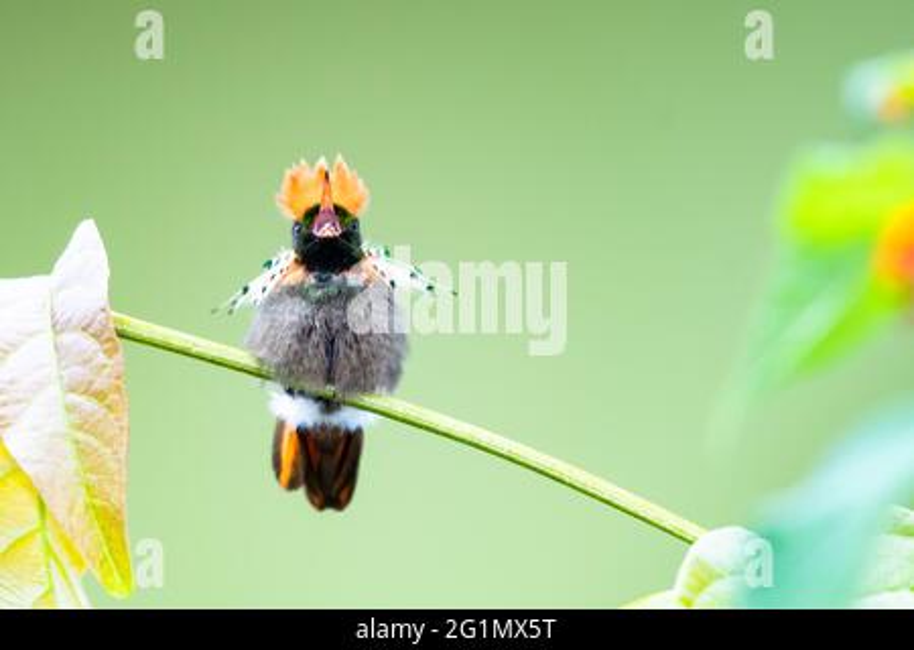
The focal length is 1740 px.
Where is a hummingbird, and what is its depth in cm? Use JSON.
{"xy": [325, 328], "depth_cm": 32.0}
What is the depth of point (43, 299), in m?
0.201
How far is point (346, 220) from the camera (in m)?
0.334
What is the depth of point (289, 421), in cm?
32.6
